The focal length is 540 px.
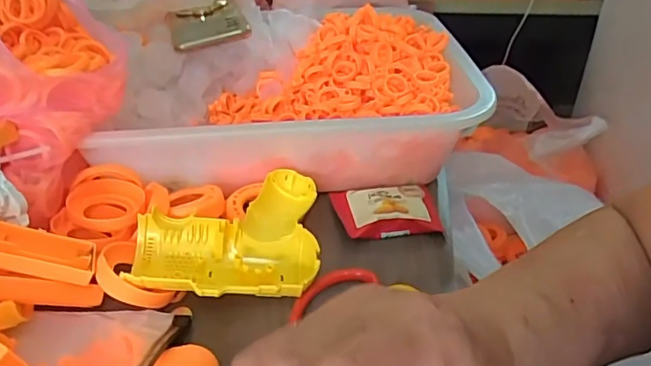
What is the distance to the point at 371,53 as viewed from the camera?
52.5 centimetres

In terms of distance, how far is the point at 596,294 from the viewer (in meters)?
0.280

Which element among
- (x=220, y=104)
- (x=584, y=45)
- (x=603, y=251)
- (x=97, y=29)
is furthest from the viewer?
(x=584, y=45)

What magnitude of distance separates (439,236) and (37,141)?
0.316m

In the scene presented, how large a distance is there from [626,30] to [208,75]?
628mm

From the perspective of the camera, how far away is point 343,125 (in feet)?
1.356

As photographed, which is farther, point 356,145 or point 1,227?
point 356,145

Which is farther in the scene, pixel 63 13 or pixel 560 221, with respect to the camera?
pixel 560 221

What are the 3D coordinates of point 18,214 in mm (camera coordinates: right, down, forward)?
(-207, 21, 359)

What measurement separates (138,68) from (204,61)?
6.5 cm

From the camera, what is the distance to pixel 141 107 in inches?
19.82

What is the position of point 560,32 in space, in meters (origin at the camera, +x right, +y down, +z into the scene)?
(0.498, -0.320, 1.163)

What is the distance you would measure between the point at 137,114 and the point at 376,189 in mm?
233

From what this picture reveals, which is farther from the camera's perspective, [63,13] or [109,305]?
[63,13]

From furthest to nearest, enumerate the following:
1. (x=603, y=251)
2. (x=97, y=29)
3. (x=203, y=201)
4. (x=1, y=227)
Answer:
1. (x=97, y=29)
2. (x=203, y=201)
3. (x=1, y=227)
4. (x=603, y=251)

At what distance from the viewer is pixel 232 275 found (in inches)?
15.38

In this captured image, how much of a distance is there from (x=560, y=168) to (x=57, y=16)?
704 millimetres

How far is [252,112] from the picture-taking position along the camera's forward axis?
554 millimetres

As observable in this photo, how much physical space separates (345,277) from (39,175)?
0.239 metres

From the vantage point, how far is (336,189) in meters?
0.481

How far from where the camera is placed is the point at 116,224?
0.409m

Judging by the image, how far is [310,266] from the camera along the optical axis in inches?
15.84

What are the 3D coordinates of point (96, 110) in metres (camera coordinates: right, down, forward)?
(-0.179, -0.057, 0.416)
